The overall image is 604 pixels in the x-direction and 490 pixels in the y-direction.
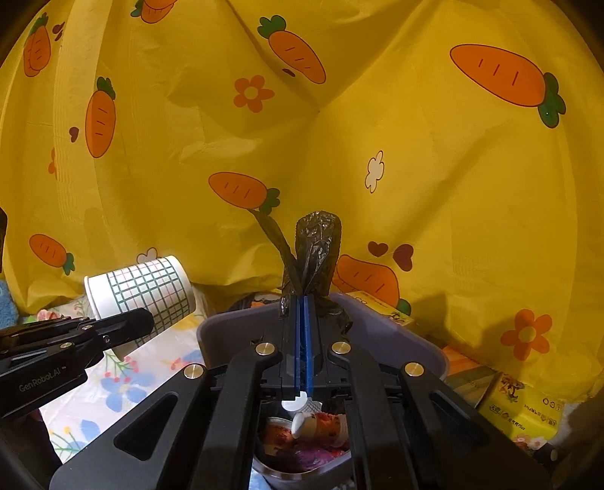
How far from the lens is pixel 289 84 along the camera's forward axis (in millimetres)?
399

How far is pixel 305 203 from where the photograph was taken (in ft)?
1.77

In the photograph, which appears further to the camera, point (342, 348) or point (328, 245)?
point (328, 245)

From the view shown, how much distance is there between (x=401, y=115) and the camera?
0.29m

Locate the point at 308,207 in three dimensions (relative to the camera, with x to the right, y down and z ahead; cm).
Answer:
(1.9, -9.2, 53.9)

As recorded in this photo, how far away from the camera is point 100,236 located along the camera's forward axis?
34.8cm

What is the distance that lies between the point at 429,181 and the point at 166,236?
49.9 cm

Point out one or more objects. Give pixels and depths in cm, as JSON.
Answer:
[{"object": "black plastic bin bag", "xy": [319, 249], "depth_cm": 12.7}, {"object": "grey plastic trash bin", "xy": [233, 324], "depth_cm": 29.7}]

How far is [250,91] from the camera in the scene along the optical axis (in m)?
0.39

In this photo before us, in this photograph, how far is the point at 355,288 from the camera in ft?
1.57

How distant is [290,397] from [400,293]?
0.38 meters

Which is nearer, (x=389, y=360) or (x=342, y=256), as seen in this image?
(x=389, y=360)

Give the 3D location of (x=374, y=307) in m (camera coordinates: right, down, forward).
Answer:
(0.145, 0.118, 0.431)

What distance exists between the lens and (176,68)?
1.106 ft

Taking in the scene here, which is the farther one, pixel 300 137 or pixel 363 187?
pixel 300 137

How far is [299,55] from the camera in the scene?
1.051 ft

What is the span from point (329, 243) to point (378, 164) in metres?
0.28

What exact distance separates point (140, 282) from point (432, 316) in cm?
40.4
